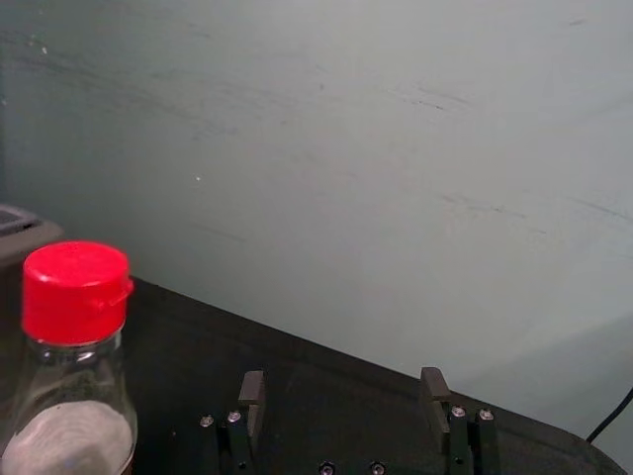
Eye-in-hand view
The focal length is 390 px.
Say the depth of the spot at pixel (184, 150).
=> 69.3 cm
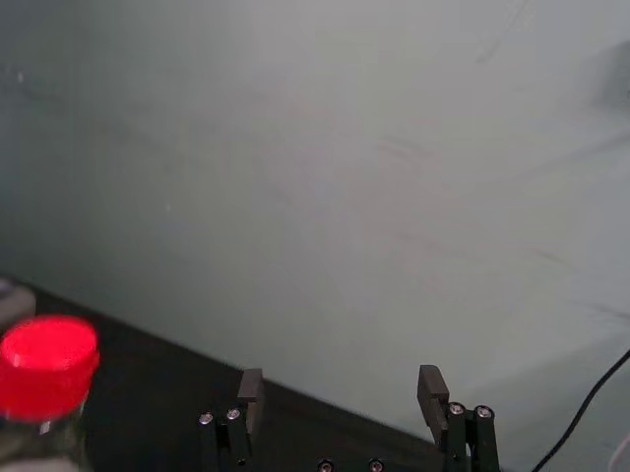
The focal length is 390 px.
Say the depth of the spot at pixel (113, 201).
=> 72.5 cm
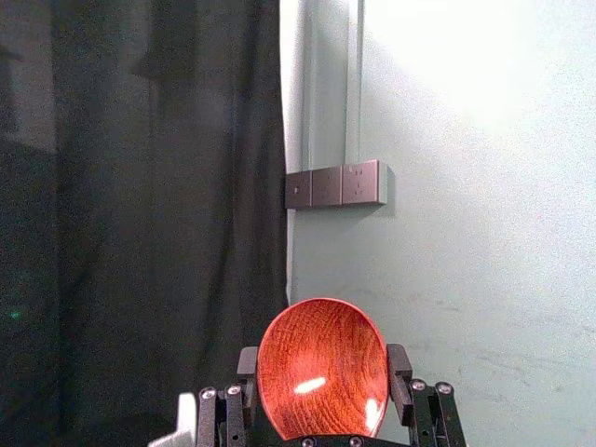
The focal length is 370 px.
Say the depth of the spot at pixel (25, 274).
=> 64.3 cm
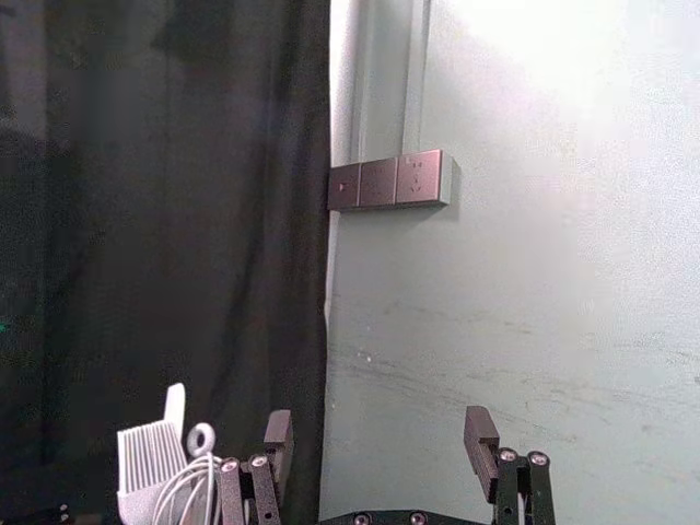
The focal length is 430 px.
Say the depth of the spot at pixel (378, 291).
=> 82.7 cm
